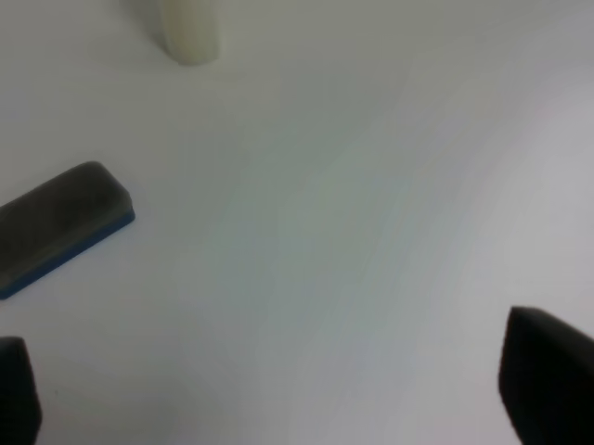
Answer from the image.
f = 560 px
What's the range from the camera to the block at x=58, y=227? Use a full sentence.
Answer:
The range from the camera to the block at x=58, y=227 is 257 mm.
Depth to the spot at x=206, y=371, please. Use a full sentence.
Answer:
The range from the camera to the spot at x=206, y=371 is 240 mm.
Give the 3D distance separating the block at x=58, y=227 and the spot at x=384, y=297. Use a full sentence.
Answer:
The spot at x=384, y=297 lies at a distance from the block at x=58, y=227 of about 151 mm.
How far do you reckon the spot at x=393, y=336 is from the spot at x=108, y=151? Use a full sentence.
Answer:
Measured point to point, the spot at x=393, y=336 and the spot at x=108, y=151 are 164 mm apart.
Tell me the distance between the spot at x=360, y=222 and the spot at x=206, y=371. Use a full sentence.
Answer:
The straight-line distance between the spot at x=360, y=222 and the spot at x=206, y=371 is 101 mm.
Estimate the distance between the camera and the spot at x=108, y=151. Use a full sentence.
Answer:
The camera sees the spot at x=108, y=151 at a depth of 280 mm.
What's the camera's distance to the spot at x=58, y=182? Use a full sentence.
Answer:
By my estimate, the spot at x=58, y=182 is 269 mm from the camera.
